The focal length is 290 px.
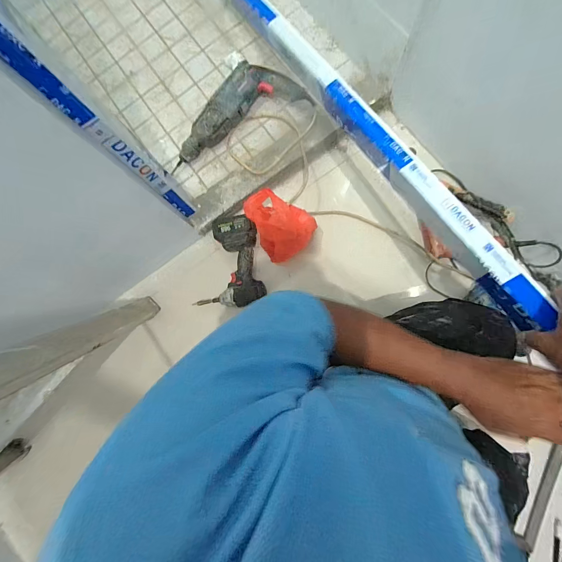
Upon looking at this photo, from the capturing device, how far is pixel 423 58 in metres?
0.690

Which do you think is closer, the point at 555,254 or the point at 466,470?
the point at 466,470

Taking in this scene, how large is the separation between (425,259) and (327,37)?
0.732m

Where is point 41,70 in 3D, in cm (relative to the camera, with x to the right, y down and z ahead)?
(-28.9, -25.5, 34.8)

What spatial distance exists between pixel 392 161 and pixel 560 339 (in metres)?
0.355

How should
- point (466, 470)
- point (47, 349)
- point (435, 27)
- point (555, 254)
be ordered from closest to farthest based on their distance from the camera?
point (466, 470), point (47, 349), point (435, 27), point (555, 254)

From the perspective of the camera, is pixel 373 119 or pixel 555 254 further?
pixel 555 254

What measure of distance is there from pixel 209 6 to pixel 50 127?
0.865m

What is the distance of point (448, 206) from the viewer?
464mm

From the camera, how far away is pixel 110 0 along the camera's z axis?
967 mm

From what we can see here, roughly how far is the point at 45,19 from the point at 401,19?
1114mm

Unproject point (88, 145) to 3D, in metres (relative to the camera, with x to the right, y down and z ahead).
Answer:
(-0.302, -0.213, 0.453)

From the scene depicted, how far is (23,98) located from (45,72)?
44mm

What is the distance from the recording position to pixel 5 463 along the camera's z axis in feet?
2.069

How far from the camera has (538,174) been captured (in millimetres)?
660

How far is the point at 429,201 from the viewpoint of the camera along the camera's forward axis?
47.5cm

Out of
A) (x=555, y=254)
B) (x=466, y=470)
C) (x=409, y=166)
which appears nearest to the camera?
(x=466, y=470)

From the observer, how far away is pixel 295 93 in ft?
2.667

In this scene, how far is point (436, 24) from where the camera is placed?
2.004 ft

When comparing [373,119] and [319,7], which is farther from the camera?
[319,7]

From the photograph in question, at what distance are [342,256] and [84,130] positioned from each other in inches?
25.10

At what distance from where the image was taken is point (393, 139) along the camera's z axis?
0.512 m

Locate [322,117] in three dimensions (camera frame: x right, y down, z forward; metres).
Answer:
(0.116, -0.456, 0.803)
